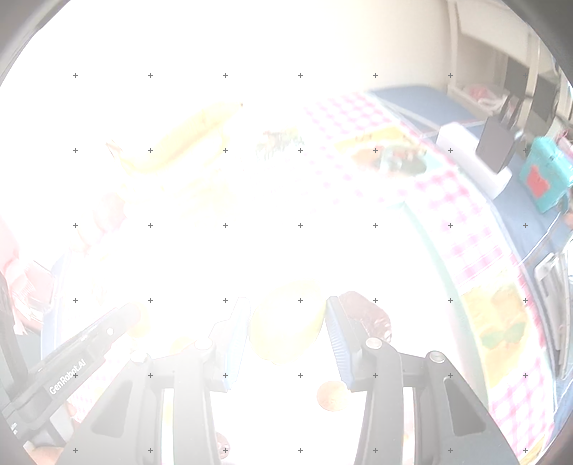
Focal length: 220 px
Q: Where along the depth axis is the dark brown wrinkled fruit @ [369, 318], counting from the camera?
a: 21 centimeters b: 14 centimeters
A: b
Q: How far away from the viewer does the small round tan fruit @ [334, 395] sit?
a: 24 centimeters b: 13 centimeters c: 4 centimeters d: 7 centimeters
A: b
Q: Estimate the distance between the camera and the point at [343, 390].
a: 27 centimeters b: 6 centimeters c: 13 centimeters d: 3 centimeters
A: c
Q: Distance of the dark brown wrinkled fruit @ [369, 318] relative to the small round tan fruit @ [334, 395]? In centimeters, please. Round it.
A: 6 centimeters
